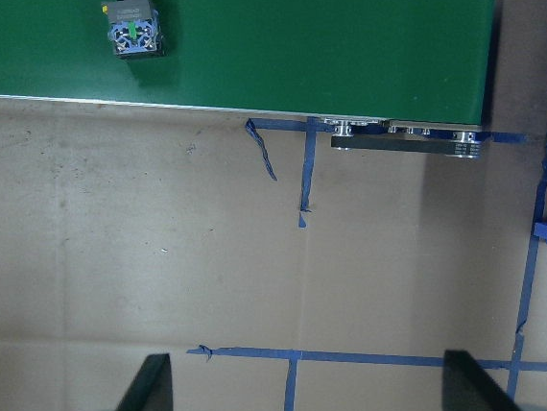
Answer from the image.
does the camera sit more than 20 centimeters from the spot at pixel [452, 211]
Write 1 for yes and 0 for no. 1
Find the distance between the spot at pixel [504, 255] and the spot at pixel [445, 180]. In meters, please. 0.10 meters
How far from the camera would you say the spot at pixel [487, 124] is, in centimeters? 44 centimeters
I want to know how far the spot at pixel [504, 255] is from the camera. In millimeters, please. 463 millimeters
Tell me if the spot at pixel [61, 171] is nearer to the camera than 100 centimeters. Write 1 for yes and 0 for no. 1
